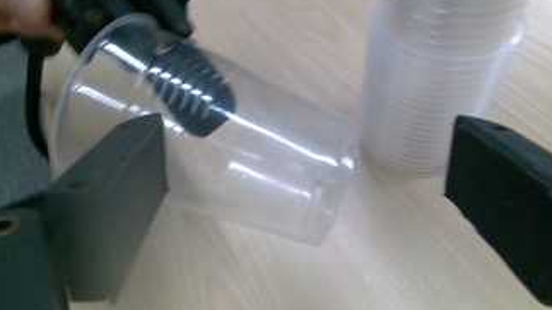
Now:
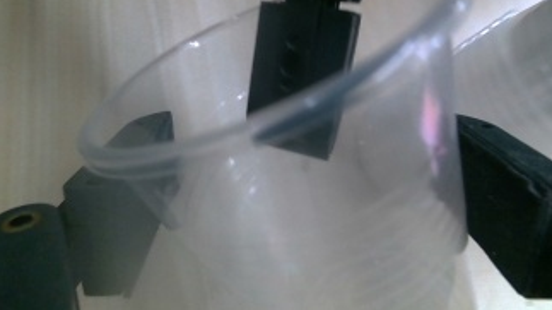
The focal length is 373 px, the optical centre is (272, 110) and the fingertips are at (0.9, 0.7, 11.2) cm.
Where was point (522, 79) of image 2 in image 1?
[401, 39]
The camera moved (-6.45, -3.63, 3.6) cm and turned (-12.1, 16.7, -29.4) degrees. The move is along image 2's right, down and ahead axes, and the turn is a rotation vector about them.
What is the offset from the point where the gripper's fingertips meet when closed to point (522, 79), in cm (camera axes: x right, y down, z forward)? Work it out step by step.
In image 1: (401, 39)
Lens distortion: small
With the camera's turn undone = (401, 39) rotated by (12.1, -16.7, 29.4) degrees = (332, 10)
Disparity in x = 332 - 522 = -190 px
Pixels from centre = 332 - 272 = 60 px
Depth = (focal length * move right - pixels from centre * move ahead) / disparity = (373 * (-6.45) - 60 * 3.6) / (-190) = (-2405.85 - 216) / (-190) = -2621.85 / (-190) = 13.8 cm
Right of the camera = (x - centre x) * depth / focal length = (522 - 272) * 13.8 / 373 = 9.2 cm
Down from the camera = (y - centre y) * depth / focal length = (79 - 110) * 13.8 / 373 = -1.1 cm
Offset = (right, down, depth) - fingertips = (9.2, -1.1, 13.8) - (0.9, 0.7, 11.2) = (8.3, -1.8, 2.6) cm
Would closing now pinch that exact spot? no
